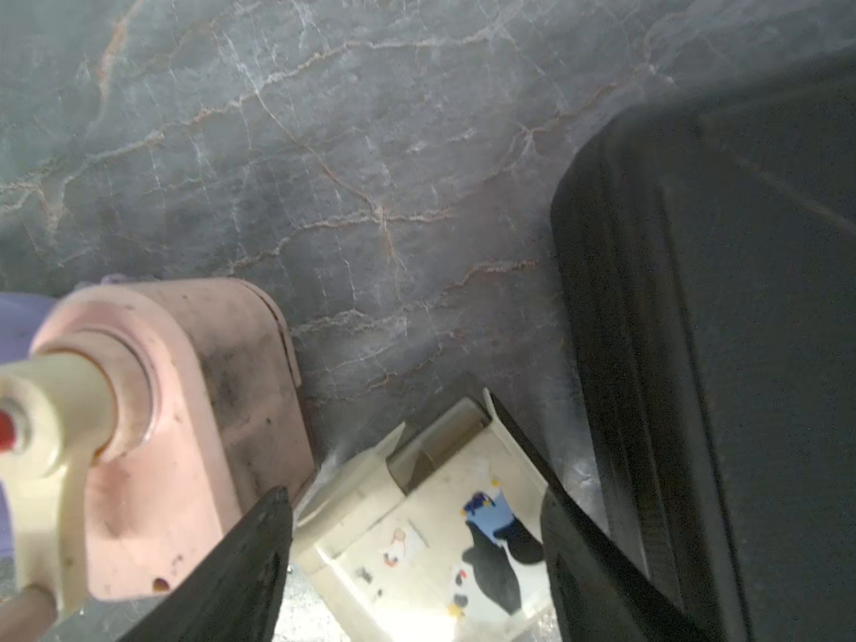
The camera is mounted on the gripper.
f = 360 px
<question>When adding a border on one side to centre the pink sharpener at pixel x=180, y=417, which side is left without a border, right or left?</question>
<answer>Right.</answer>
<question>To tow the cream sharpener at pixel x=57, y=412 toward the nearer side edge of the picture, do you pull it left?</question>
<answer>Yes.</answer>
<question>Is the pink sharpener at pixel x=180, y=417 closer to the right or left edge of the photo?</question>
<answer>Left.</answer>
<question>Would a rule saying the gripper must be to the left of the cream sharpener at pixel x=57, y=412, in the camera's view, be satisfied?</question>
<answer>No.</answer>
